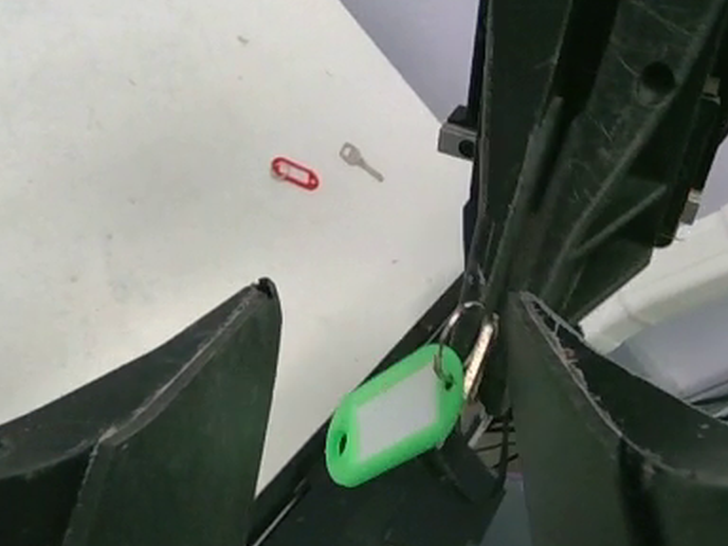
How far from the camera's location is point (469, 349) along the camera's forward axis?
0.16 m

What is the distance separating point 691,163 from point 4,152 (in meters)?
0.48

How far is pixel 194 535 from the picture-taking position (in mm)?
99

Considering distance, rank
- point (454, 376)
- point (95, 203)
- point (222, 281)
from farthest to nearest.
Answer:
point (222, 281) → point (95, 203) → point (454, 376)

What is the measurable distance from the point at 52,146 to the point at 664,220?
470 millimetres

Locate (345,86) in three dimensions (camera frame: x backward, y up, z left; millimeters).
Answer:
(-789, 200, 19)

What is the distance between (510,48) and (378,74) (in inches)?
27.14

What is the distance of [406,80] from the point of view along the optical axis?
0.90 meters

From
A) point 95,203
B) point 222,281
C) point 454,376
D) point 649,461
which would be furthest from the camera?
point 222,281

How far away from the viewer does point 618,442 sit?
7.5cm

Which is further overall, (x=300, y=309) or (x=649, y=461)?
(x=300, y=309)

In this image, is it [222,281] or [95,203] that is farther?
[222,281]

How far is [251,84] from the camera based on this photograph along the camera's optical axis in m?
0.70

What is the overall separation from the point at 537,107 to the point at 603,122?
0.01 meters

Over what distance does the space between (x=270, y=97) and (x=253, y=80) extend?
0.02 m

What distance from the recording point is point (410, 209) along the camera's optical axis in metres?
0.76

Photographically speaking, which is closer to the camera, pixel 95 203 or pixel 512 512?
pixel 95 203

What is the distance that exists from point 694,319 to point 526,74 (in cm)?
77.1

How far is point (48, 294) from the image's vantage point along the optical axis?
0.50 metres

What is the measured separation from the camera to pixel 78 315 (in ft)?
1.66

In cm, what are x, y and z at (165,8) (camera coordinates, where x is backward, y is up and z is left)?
(-68.0, 24.3, 18.2)

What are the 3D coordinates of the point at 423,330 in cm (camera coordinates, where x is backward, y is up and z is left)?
(-69.2, -5.2, -5.6)

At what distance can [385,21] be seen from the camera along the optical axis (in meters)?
0.89
